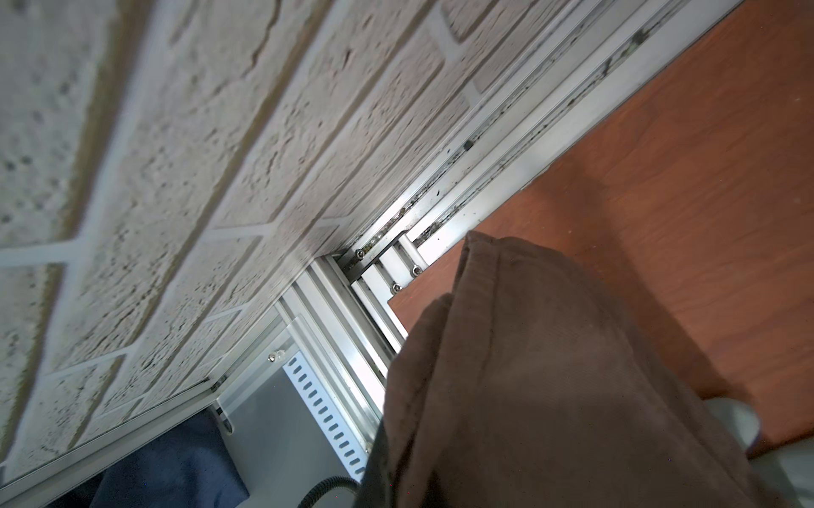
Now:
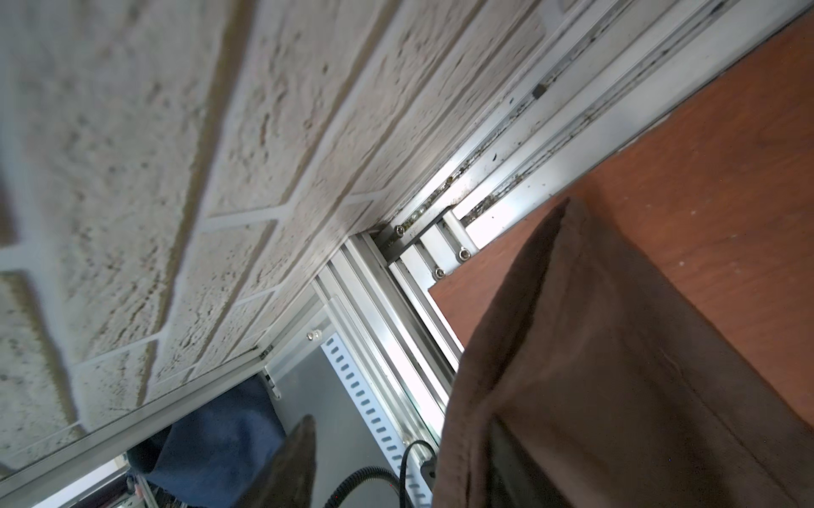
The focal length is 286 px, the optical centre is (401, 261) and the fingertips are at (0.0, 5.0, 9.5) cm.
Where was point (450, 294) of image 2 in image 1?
[407, 304]
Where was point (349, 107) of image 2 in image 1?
[332, 150]
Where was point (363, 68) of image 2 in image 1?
[344, 124]
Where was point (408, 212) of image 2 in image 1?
[367, 238]
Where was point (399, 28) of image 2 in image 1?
[371, 100]
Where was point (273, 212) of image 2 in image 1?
[261, 229]
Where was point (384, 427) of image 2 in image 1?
[347, 441]
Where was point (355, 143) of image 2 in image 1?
[332, 176]
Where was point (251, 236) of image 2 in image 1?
[238, 249]
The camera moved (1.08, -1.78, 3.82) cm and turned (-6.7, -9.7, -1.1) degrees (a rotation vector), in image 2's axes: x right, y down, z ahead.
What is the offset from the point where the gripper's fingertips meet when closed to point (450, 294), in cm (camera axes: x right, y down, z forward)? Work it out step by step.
Same point in image 1: (407, 304)
Lens distortion: small
Corrected for the turn = (407, 304) rotated by (6.7, 9.7, 1.1) degrees = (455, 271)
Disparity in y = 271 - 294 = -23 px
Pixels from centre = 271 - 261 = 10 px
Depth = (focal length * move down - pixels from centre * move ahead) / disparity = (286 * (-1.78) - 10 * 3.82) / (-23) = (-509.08 - 38.2) / (-23) = -547.28 / (-23) = 23.8 cm
Right of the camera = (x - centre x) * depth / focal length = (450 - 401) * 23.8 / 286 = 4.1 cm
Down from the camera = (y - centre y) * depth / focal length = (294 - 261) * 23.8 / 286 = 2.7 cm
From the fingertips = (right, down, depth) - fingertips = (4.1, 2.7, 23.8) - (0.0, 5.0, 9.5) = (4.1, -2.3, 14.3) cm
If I closed now, would that point be between the fingertips? no
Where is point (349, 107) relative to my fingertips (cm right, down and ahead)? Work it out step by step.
Same point in image 1: (332, 150)
Lens distortion: small
Corrected for the turn = (332, 150) rotated by (6.7, 9.7, 1.1) degrees = (382, 112)
Disparity in x = 382 - 349 = 33 px
Pixels from centre = 382 - 401 = -19 px
Depth = (focal length * move right - pixels from centre * move ahead) / disparity = (286 * 1.08 - (-19) * 3.82) / 33 = (308.88 - (-72.58)) / 33 = 381.46 / 33 = 11.6 cm
Right of the camera: about -2.1 cm
Down from the camera: about -5.9 cm
From the fingertips = (right, down, depth) - fingertips = (-2.1, -5.9, 11.6) - (0.0, 5.0, 9.5) = (-2.1, -10.9, 2.1) cm
If I closed now, would that point be between the fingertips? no
